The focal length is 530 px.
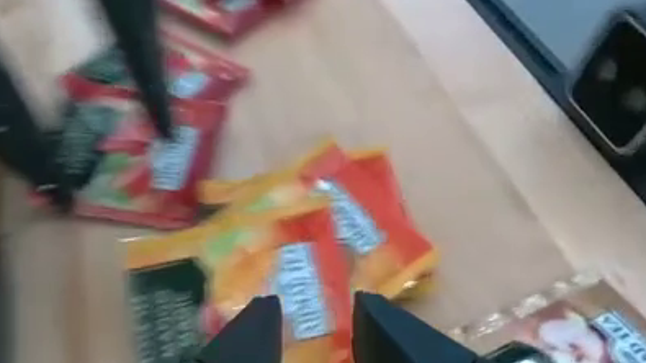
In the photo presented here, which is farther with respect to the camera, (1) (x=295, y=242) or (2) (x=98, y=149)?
(2) (x=98, y=149)

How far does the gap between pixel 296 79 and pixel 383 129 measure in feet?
0.175

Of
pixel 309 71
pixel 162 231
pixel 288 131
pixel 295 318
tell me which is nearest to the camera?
pixel 295 318

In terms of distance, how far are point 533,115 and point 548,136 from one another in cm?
1.4

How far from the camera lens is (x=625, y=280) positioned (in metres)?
0.205

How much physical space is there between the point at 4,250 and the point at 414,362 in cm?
18.9

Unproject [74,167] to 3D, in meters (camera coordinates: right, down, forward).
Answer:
(-0.109, -0.006, 0.221)

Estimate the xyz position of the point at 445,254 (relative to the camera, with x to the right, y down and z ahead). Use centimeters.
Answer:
(4.6, 2.8, 20.8)

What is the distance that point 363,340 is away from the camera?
0.095m

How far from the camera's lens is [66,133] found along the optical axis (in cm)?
23.3

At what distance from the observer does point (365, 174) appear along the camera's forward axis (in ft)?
0.688

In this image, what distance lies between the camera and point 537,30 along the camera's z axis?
11.89 inches

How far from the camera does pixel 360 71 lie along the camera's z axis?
275 millimetres

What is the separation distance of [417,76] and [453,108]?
27mm

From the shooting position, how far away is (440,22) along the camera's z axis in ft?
0.997

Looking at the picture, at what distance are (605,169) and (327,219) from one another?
0.128 m

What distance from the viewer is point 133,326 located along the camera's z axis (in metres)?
0.181

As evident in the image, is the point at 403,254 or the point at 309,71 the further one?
the point at 309,71

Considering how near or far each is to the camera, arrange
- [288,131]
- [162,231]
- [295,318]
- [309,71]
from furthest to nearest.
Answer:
[309,71]
[288,131]
[162,231]
[295,318]

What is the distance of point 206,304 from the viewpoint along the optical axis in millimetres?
176

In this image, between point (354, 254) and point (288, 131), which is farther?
point (288, 131)

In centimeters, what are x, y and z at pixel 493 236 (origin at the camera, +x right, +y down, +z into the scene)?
(6.5, 2.2, 21.4)
